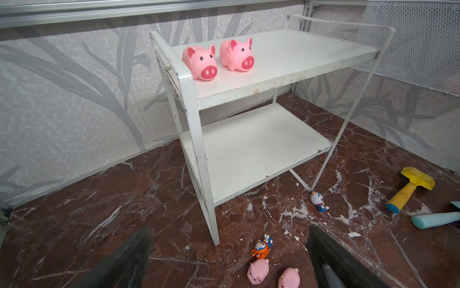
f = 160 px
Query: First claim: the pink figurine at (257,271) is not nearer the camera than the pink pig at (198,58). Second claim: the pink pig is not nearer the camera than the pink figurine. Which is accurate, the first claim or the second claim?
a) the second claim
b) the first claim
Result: b
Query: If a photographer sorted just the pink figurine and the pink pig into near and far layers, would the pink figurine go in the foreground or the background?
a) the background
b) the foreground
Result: a
